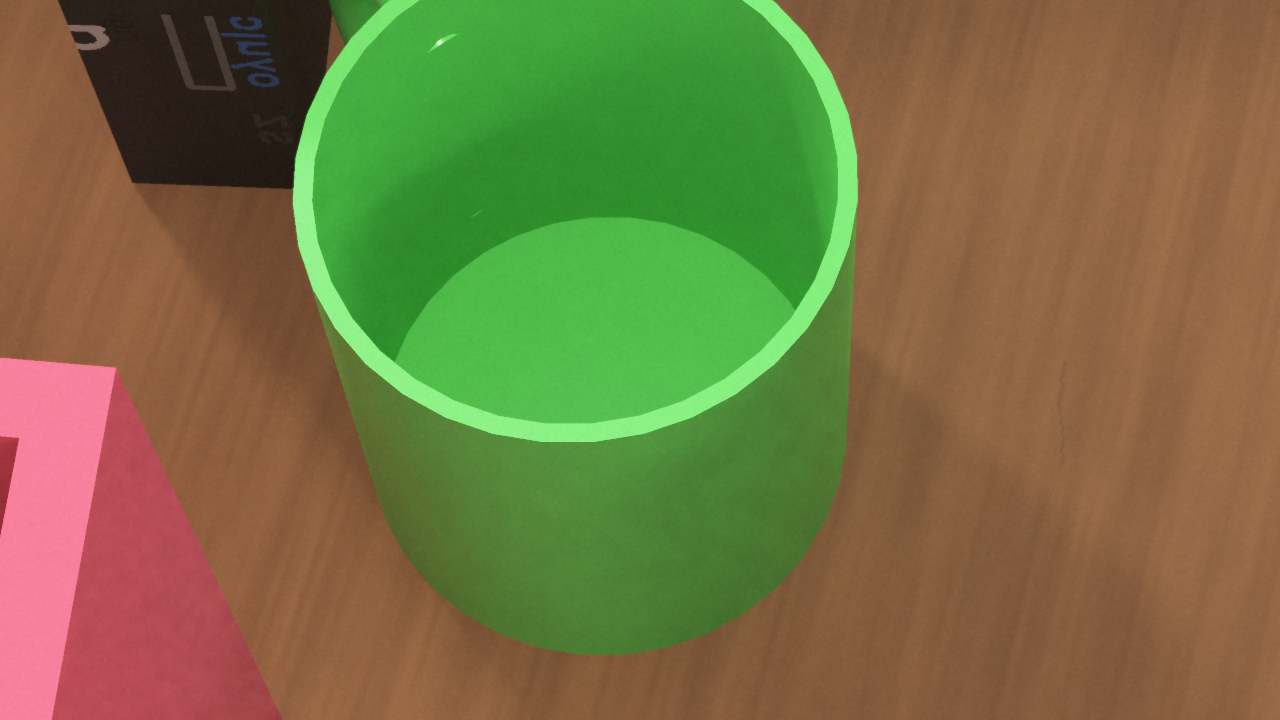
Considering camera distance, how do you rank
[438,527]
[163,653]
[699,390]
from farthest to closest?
[699,390] > [438,527] > [163,653]

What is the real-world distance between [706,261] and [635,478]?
0.363ft

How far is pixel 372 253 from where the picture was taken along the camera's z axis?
0.576 meters

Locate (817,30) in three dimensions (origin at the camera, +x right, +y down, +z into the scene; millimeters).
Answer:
(34, -63, 643)

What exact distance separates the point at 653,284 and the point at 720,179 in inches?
1.25

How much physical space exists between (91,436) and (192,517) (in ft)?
0.586

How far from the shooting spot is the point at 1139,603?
1.955ft

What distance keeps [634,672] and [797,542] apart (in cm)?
3.7

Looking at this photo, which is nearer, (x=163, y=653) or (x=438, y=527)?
(x=163, y=653)

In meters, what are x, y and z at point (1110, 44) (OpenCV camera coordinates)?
(0.090, -0.060, 0.640)

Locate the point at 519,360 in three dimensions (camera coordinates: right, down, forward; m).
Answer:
(-0.022, 0.000, 0.615)

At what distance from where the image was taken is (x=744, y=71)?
551 mm

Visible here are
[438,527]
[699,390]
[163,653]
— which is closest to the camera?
[163,653]

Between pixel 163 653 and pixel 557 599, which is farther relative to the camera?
pixel 557 599

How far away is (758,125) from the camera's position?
565 millimetres

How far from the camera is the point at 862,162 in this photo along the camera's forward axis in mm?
632

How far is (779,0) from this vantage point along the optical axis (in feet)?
2.120

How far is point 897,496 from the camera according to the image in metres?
0.606

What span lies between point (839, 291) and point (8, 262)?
18.8 centimetres

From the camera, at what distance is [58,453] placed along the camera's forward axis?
1.416 feet

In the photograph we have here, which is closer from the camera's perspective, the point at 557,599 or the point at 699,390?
the point at 557,599

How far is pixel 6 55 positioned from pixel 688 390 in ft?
0.496

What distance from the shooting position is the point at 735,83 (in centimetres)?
55.8
